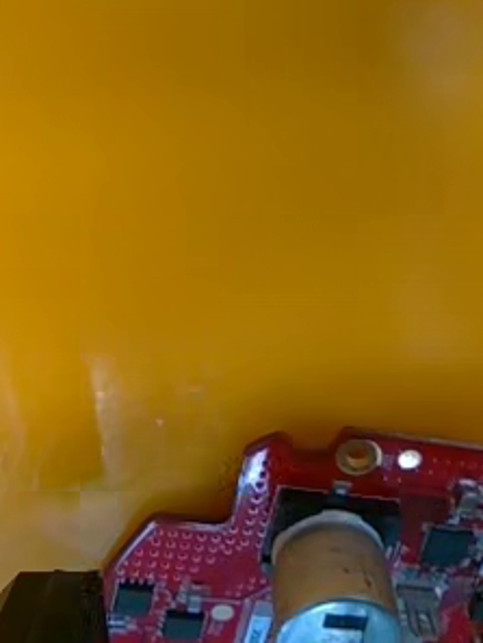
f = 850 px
straight-line distance the point at [291, 310] to the round red circuit board at [174, 563]	1.6 inches.
the point at [228, 224] observed depth	4.0 inches.
the round red circuit board at [174, 563] observed depth	4.9 inches.
depth of the point at [401, 269]	4.3 inches.
